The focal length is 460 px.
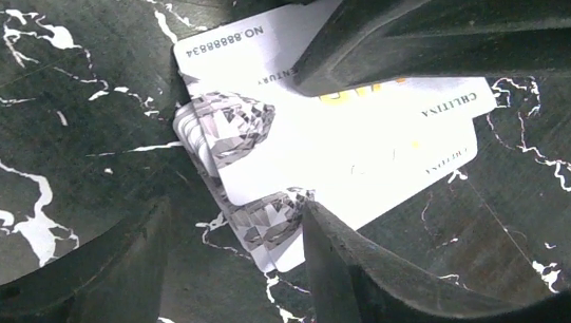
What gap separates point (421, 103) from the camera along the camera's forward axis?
158 mm

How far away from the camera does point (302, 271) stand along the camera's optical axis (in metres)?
0.190

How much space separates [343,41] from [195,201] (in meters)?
0.082

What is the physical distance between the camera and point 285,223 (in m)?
0.149

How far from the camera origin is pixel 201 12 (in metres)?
0.137

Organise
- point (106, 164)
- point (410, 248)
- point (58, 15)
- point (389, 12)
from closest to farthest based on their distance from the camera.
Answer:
1. point (389, 12)
2. point (58, 15)
3. point (106, 164)
4. point (410, 248)

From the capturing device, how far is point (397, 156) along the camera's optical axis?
156 mm

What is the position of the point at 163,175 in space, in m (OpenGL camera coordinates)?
(-0.041, -0.005, -0.151)

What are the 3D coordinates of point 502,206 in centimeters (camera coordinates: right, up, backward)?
(10.2, -2.1, -22.5)

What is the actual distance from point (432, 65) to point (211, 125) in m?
0.062

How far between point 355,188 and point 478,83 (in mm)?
62

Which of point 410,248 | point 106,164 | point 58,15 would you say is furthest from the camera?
point 410,248

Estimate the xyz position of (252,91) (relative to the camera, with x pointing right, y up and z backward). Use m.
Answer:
(-0.010, 0.022, -0.140)

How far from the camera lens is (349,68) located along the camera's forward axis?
116mm

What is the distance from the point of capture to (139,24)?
0.131 metres

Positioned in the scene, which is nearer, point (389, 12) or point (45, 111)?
point (389, 12)

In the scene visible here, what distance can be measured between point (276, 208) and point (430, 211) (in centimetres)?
9.0

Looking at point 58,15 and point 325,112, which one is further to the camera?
point 325,112

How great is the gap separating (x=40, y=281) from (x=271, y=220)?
8.1cm

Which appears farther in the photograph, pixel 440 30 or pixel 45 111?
pixel 45 111

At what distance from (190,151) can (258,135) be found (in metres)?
0.022

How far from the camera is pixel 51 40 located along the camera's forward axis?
4.83 inches

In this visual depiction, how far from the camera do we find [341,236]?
108 millimetres
